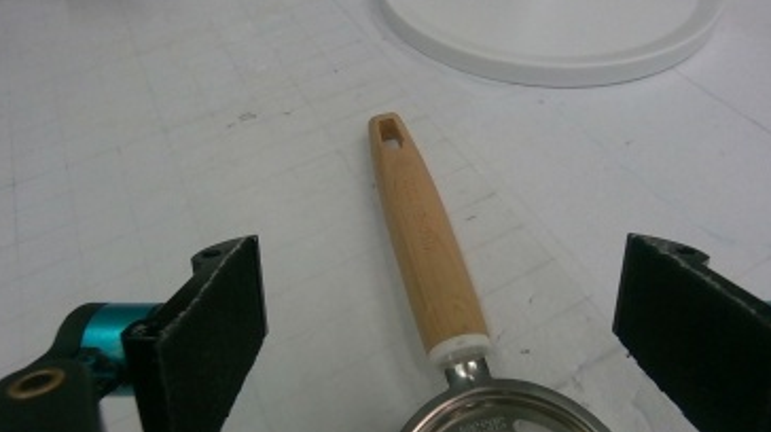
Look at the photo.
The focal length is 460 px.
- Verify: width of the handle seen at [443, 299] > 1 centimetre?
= yes
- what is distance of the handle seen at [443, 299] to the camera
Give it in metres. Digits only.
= 0.150
